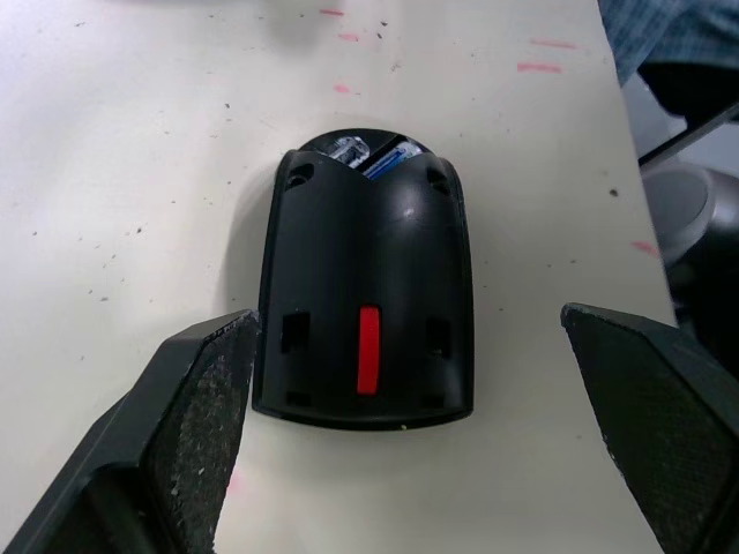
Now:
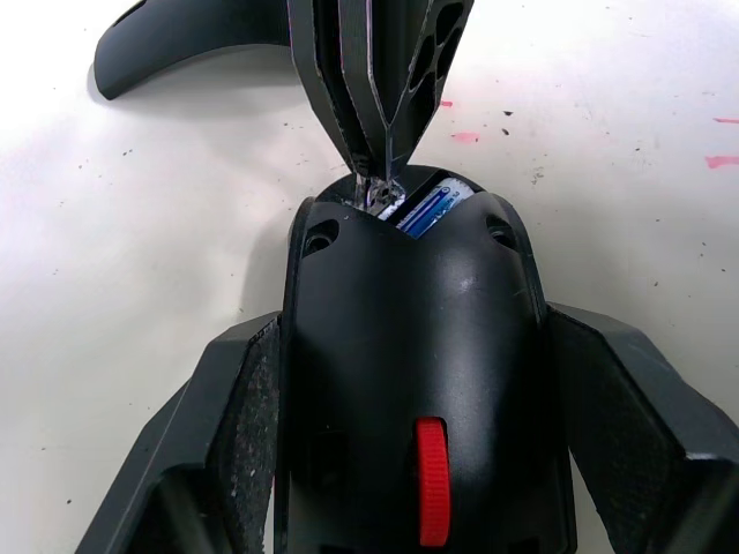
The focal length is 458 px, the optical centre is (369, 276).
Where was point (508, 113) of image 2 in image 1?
[384, 24]
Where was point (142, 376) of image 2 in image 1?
[90, 170]
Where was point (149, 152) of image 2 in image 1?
[97, 28]
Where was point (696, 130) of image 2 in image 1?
[517, 46]
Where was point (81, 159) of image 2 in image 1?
[37, 27]
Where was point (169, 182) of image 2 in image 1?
[113, 50]
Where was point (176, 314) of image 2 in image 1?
[117, 135]
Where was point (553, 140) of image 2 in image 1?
[414, 44]
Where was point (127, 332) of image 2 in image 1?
[79, 144]
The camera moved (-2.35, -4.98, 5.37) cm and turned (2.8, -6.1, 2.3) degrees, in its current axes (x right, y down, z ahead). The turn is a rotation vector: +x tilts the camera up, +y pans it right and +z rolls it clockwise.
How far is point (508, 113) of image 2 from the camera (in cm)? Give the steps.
Match in image 1: (384, 24)
Lens distortion: small
Corrected for the turn = (384, 24) rotated by (-2.8, 6.1, -2.3) degrees = (423, 49)
Shift in x = 423 - 508 = -85 px
Pixels from centre = 423 - 369 = 54 px
Depth = (focal length * move right - pixels from centre * move ahead) / shift = (458 * (-2.35) - 54 * 5.37) / (-85) = (-1076.3 - 289.98) / (-85) = -1366.28 / (-85) = 16.1 cm
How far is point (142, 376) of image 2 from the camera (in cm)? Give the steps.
Match in image 1: (90, 170)
Lens distortion: small
Corrected for the turn = (90, 170) rotated by (-2.8, 6.1, -2.3) degrees = (152, 208)
Shift in y = 208 - 376 = -168 px
Pixels from centre = 208 - 276 = -68 px
Depth = (focal length * move down - pixels from centre * move ahead) / shift = (458 * (-4.98) - (-68) * 5.37) / (-168) = (-2280.84 - (-365.16)) / (-168) = -1915.68 / (-168) = 11.4 cm
